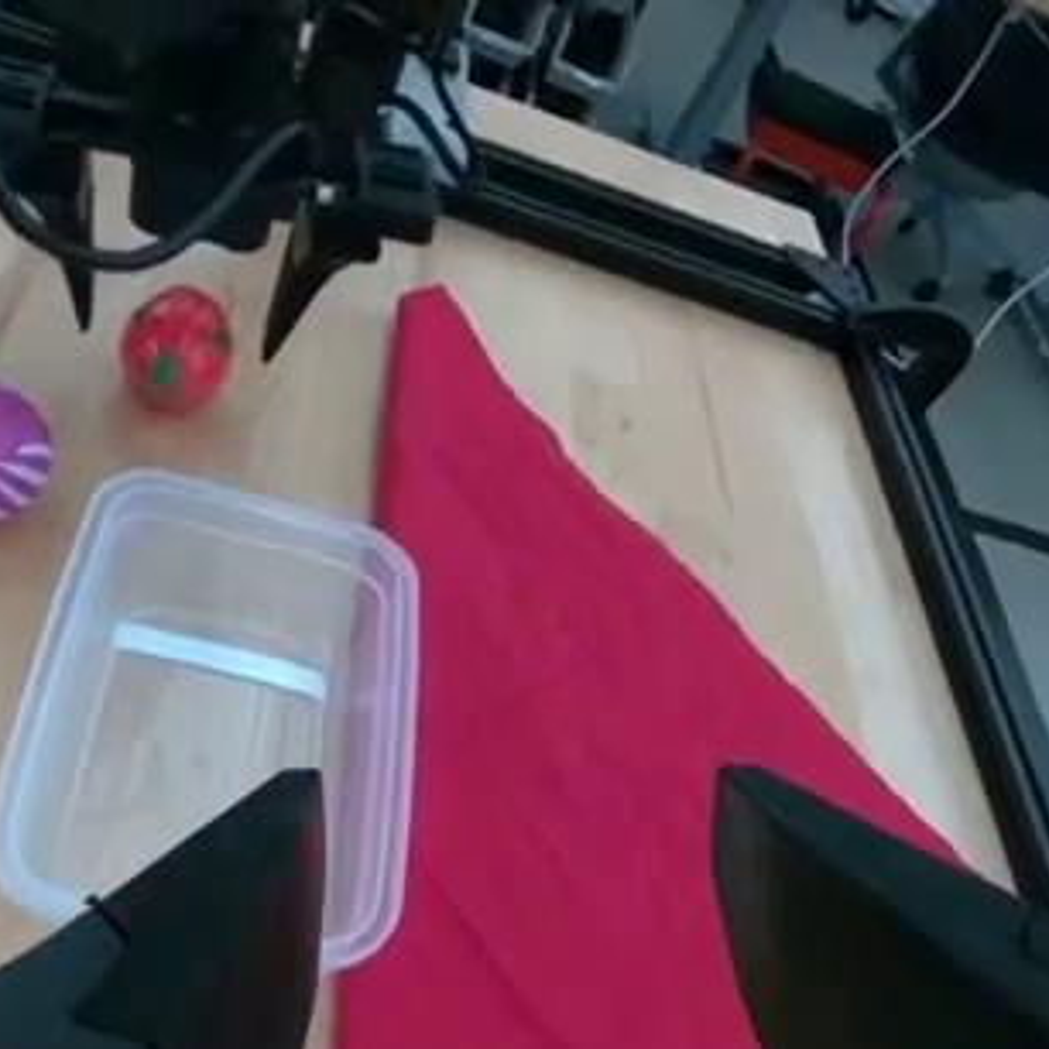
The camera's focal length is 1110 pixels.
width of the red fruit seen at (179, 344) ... 4.6 centimeters
